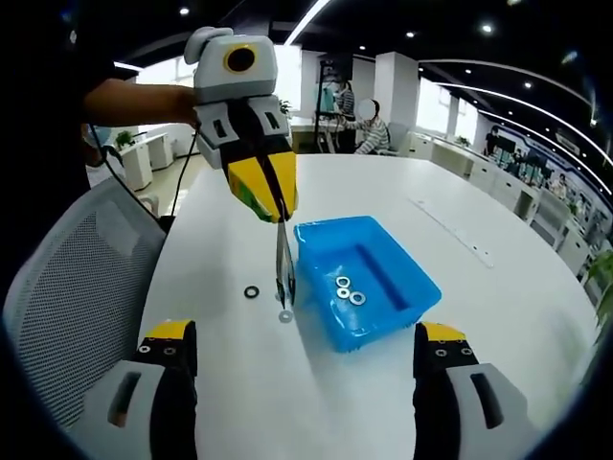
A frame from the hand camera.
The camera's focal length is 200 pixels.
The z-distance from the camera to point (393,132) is 77.2 in.
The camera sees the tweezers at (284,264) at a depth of 6.1 in.
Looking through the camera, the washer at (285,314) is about 8.5 in away.
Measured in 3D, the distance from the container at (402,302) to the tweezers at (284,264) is 6.4 in.
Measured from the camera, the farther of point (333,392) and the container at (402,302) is the container at (402,302).
